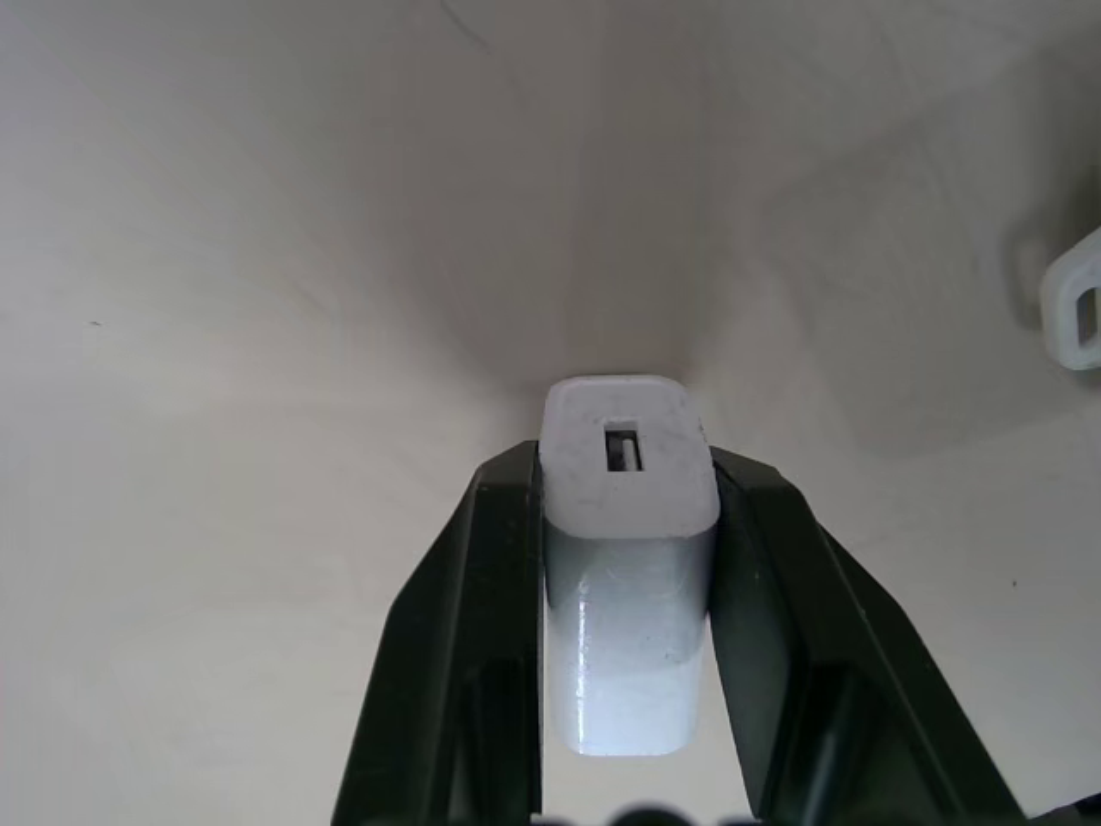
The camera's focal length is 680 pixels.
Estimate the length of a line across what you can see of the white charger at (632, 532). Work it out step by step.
True size ≈ 5.7 cm
Edges: (626, 376), (641, 756)
Size in pixels = √((641 − 626)² + (756 − 376)²) = 380 px
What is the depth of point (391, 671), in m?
0.062
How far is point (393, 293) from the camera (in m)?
0.098
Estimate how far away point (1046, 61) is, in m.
0.085
